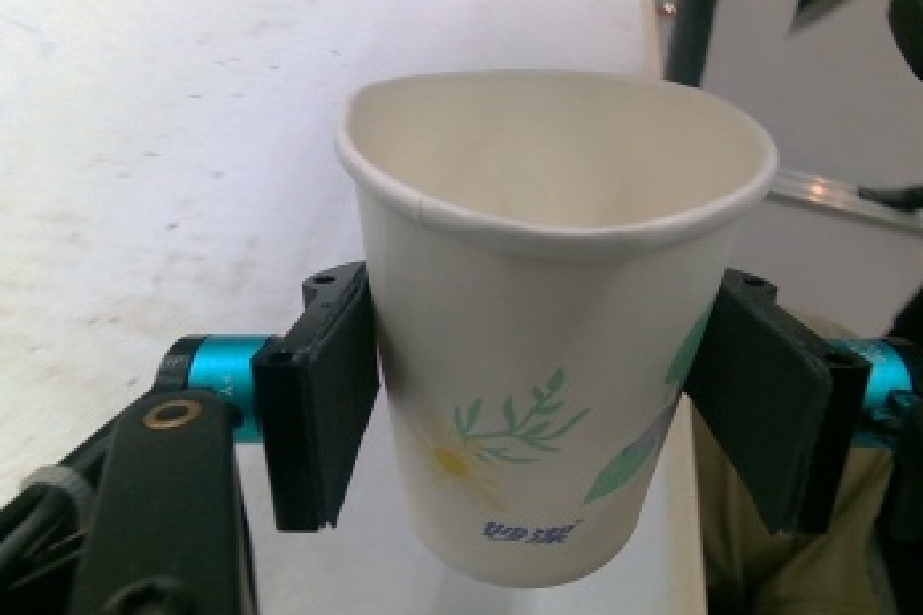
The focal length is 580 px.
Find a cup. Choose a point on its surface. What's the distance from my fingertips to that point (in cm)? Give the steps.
Where the fingertips would meet: at (533, 331), depth ≈ 11.2 cm
Cup: at (560, 186), depth ≈ 11.5 cm
Ahead = object depth − fingertip depth = 11.5 − 11.2 = 0.3 cm
Right of the fingertips ≈ 0.6 cm
Down from the fingertips ≈ -2.9 cm
Distance = √(ahead² + right² + down²) = √(0.3² + 0.6² + (-2.9)²) = 3.0 cm
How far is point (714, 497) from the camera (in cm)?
31.4
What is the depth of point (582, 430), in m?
0.080
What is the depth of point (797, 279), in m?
1.159
